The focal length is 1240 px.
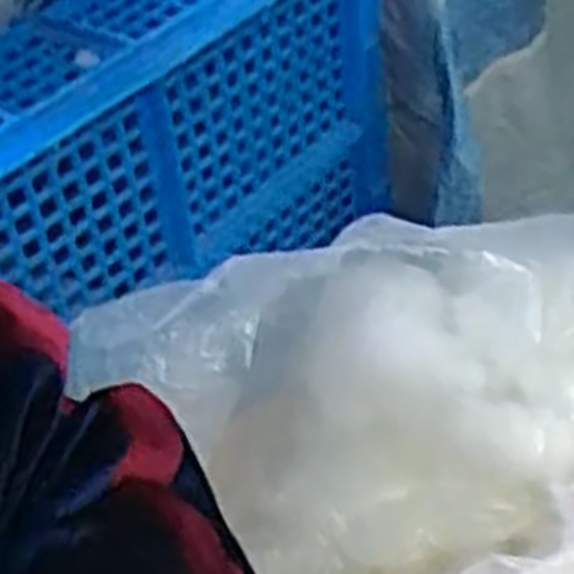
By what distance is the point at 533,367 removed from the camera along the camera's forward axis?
0.707 m

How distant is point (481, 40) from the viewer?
892 millimetres

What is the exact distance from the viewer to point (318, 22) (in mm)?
777

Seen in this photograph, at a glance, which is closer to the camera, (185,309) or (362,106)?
(185,309)

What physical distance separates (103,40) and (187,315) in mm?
172

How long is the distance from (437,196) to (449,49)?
11.3cm

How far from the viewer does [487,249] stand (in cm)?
68.4

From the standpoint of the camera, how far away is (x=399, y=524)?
0.708m

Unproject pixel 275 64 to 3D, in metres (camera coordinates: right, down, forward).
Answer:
(-0.007, -0.138, 0.761)

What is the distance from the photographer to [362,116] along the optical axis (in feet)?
2.802

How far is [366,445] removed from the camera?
74.5 centimetres

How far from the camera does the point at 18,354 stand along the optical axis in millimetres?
357

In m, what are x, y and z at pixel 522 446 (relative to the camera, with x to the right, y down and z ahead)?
(0.136, 0.092, 0.721)

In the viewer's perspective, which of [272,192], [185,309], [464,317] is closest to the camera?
[185,309]

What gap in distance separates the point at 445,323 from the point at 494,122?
279 mm

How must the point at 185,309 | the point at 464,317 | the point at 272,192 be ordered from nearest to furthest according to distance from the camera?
1. the point at 185,309
2. the point at 464,317
3. the point at 272,192

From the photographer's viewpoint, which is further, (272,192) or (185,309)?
(272,192)

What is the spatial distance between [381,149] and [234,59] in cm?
18.8

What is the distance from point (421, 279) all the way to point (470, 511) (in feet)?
0.434

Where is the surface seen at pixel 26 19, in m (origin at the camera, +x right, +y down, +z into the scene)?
(-0.150, -0.154, 0.712)

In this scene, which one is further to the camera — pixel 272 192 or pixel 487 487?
pixel 272 192

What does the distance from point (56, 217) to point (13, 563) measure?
13.45 inches

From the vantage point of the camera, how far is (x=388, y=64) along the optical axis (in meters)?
0.846
